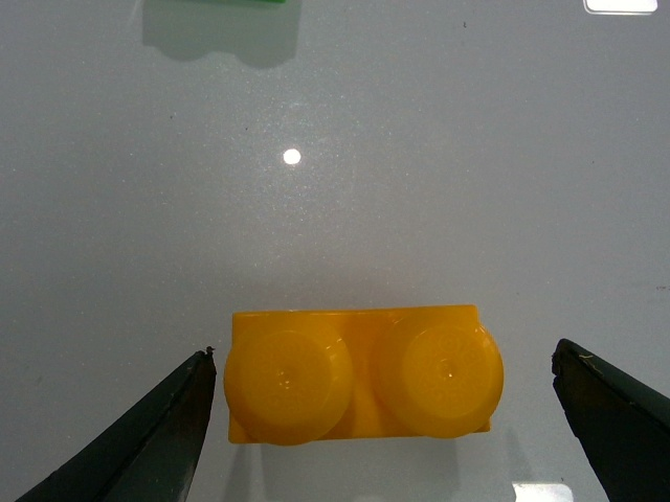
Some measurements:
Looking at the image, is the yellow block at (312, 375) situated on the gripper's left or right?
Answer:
left
